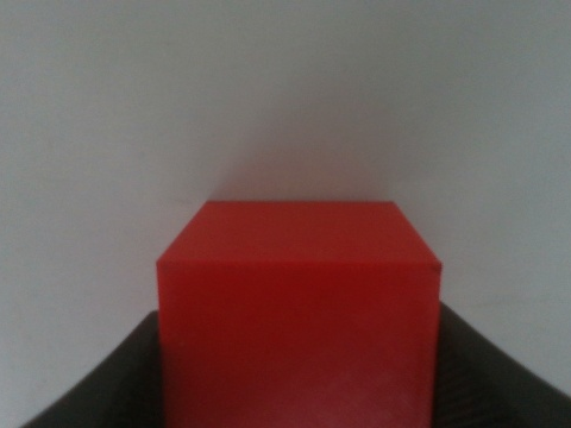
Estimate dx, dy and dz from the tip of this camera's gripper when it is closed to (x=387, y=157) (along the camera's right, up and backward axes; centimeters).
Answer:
(2.3, 4.5, -2.8)

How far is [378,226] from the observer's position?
12.3 cm

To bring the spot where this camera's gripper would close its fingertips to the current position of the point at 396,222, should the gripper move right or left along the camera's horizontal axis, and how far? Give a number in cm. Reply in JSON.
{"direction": "right", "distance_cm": 2.2}

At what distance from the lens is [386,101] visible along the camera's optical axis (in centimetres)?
14.2

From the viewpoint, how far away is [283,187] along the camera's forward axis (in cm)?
14.7

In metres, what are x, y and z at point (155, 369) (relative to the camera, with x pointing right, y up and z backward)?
(-0.024, -0.029, -0.099)

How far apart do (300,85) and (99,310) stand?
0.085 meters

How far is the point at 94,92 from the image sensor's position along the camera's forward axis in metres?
0.135

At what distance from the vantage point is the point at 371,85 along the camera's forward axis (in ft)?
0.460

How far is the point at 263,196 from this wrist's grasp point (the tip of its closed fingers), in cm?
4.5

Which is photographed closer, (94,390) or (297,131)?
(94,390)

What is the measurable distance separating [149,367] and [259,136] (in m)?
0.069

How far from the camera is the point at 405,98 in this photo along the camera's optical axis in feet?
0.465

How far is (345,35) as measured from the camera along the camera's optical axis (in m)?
0.136

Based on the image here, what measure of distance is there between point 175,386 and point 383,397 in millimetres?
39

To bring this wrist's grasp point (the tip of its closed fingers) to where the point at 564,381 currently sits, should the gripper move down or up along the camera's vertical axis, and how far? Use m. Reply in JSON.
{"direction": "down", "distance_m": 0.025}

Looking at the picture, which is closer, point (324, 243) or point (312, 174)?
point (324, 243)

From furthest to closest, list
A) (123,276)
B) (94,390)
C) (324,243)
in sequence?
(123,276)
(324,243)
(94,390)

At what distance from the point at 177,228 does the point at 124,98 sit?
3.7 cm

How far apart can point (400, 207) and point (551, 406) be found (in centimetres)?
8.2

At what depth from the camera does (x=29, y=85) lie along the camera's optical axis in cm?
13.3

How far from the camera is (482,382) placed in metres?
0.084

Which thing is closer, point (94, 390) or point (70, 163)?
point (94, 390)

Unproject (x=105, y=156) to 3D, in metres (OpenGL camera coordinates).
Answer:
(-0.047, 0.015, -0.140)

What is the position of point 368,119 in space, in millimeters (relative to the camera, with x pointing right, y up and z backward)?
(22, 25, -143)

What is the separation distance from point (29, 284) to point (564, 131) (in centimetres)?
15.4

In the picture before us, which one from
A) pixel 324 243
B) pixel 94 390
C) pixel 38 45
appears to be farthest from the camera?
pixel 38 45
